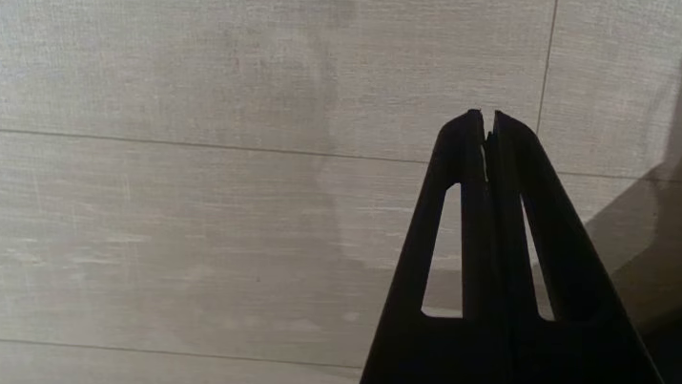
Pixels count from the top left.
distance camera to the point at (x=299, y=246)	50.7 centimetres
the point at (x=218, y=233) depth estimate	51.3 centimetres
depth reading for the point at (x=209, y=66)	45.3 centimetres
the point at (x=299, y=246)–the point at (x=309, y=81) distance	13.7 centimetres
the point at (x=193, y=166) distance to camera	49.1 centimetres
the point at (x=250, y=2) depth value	42.8 centimetres
